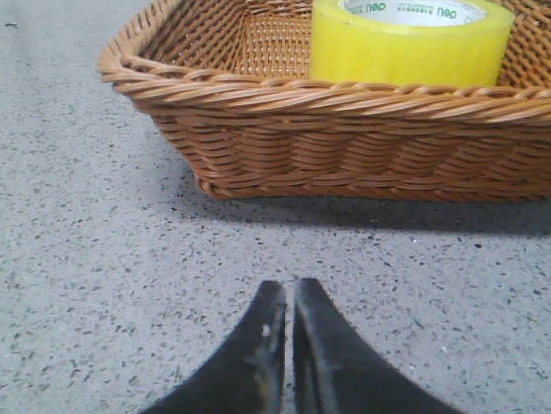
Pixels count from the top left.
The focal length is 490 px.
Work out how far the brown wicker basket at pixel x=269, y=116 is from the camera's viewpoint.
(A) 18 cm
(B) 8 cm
A
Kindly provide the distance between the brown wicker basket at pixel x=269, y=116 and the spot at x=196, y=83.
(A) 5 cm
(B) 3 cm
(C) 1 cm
B
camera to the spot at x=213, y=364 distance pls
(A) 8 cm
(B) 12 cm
A
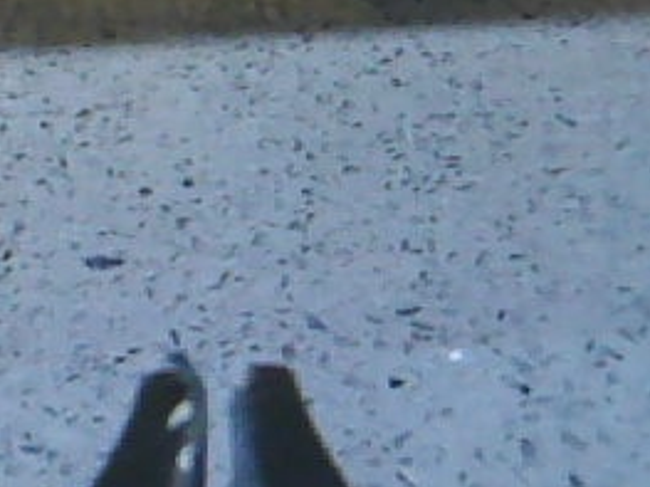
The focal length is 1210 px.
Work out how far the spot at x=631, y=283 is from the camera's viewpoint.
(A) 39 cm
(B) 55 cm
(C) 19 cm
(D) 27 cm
C
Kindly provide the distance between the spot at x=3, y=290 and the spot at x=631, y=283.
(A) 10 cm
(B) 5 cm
A
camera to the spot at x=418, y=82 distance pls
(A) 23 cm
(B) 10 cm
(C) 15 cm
A
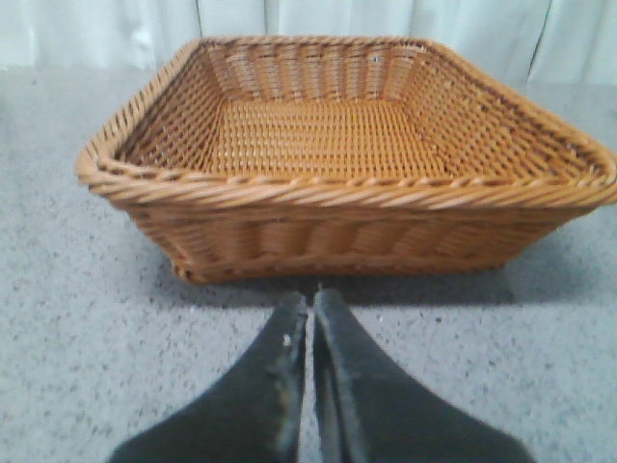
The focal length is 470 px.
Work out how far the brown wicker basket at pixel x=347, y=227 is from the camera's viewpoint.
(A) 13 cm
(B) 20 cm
B
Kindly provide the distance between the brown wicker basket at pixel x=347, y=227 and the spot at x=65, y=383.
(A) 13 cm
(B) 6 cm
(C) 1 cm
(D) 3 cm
A
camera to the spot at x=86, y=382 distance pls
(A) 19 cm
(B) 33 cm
A
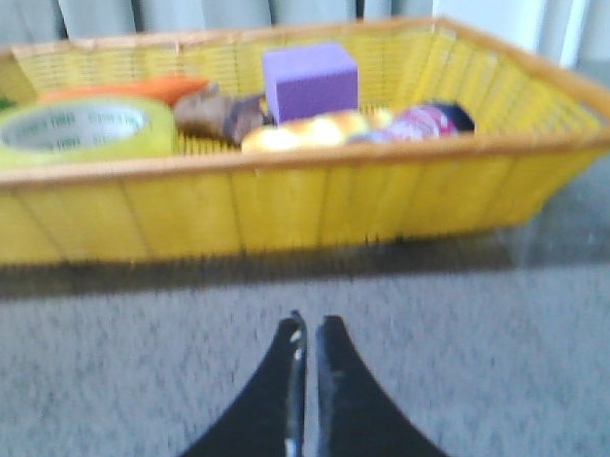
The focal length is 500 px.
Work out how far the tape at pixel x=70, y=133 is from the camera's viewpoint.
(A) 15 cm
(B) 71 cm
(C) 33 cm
C
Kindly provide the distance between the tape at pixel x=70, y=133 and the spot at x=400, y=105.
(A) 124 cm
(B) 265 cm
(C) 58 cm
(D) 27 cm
D
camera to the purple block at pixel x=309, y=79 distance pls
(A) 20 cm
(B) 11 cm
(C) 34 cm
C
